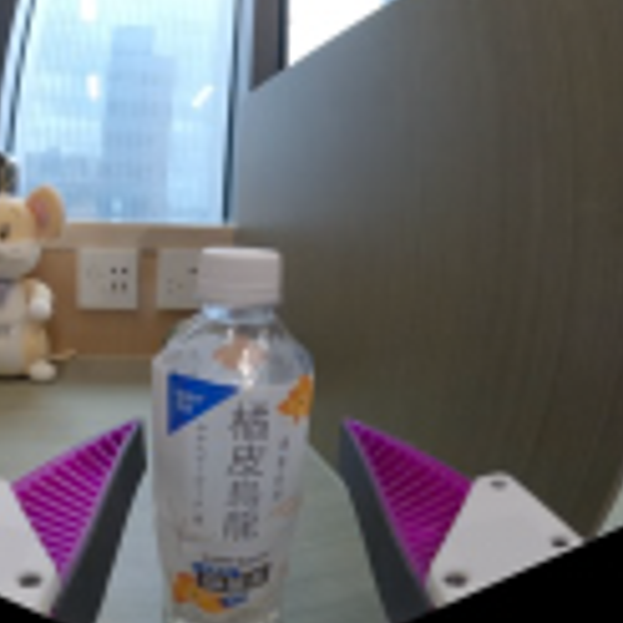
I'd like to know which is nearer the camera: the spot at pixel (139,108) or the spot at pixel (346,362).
The spot at pixel (346,362).
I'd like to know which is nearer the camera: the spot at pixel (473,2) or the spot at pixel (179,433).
The spot at pixel (179,433).
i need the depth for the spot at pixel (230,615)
Approx. 17.1 centimeters.
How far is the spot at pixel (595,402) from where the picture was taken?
Approx. 16.8 centimeters.
